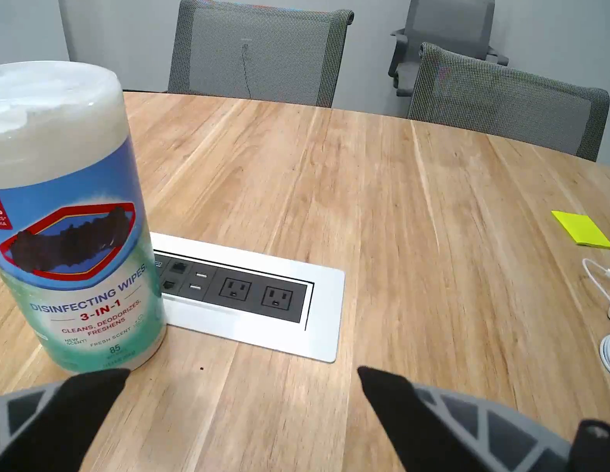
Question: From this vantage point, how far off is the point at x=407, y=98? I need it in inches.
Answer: 95

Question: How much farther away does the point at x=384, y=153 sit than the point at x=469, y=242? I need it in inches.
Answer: 7

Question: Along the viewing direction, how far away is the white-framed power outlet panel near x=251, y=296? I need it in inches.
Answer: 14

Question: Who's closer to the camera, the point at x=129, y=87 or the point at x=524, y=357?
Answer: point at x=524, y=357

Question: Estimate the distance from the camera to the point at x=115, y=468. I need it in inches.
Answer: 9

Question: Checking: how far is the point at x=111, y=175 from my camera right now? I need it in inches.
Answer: 7

